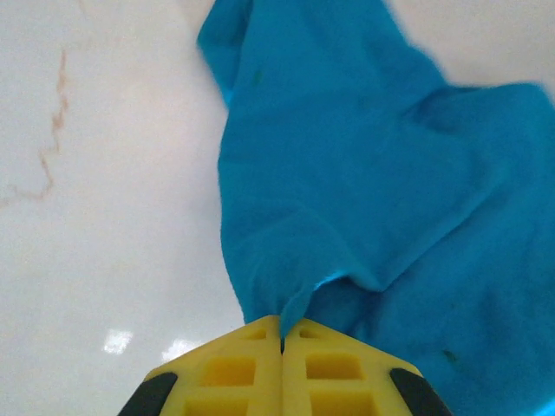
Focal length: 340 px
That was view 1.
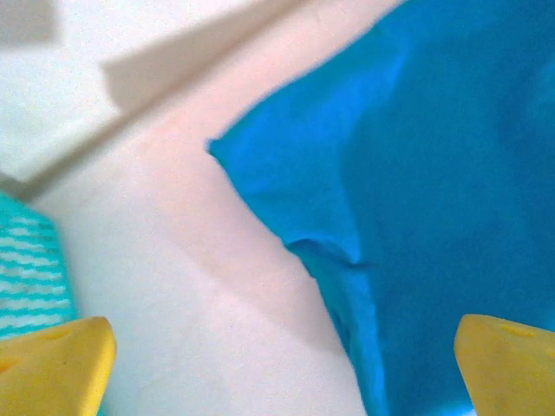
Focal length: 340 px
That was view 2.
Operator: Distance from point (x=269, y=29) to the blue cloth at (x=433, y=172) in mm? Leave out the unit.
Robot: 167
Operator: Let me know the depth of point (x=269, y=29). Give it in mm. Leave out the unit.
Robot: 264
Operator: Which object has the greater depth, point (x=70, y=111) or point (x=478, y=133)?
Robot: point (x=70, y=111)
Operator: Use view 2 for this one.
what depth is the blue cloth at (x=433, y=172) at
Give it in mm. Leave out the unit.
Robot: 198
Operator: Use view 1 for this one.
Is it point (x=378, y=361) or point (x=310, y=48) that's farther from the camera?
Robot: point (x=310, y=48)
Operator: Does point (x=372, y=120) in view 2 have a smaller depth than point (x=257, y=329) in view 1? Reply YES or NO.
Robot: NO
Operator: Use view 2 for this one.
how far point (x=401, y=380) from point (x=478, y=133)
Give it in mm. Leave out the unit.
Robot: 145
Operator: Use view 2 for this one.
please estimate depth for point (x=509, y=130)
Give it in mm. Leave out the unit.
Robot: 188
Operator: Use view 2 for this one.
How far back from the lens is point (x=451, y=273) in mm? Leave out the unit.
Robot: 192
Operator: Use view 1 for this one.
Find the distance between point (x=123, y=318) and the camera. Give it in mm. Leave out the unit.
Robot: 196
